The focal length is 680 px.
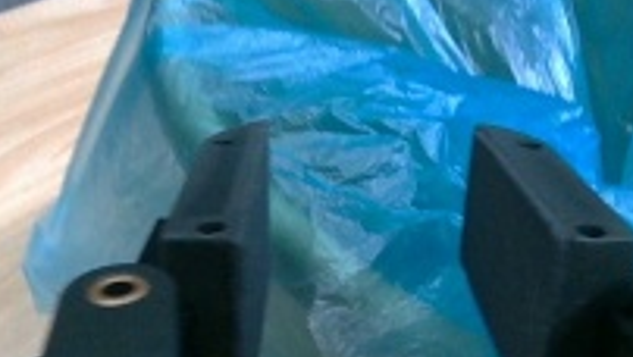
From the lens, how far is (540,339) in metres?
0.079

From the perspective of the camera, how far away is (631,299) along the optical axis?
0.075m

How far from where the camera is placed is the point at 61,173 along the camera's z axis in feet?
1.230

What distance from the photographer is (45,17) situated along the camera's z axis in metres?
0.475

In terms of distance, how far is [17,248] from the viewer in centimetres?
33.6

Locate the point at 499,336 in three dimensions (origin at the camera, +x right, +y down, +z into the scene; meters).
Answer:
(0.024, 0.021, 0.091)

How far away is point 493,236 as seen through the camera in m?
0.093

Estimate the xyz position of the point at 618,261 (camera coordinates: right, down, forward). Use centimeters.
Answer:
(3.3, 0.9, 7.4)

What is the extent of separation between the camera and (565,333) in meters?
0.077

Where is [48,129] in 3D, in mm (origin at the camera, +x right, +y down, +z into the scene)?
(-158, -29, 397)

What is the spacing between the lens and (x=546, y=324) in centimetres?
7.8

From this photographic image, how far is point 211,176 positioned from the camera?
9.0 centimetres

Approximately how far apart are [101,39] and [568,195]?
43.6 cm
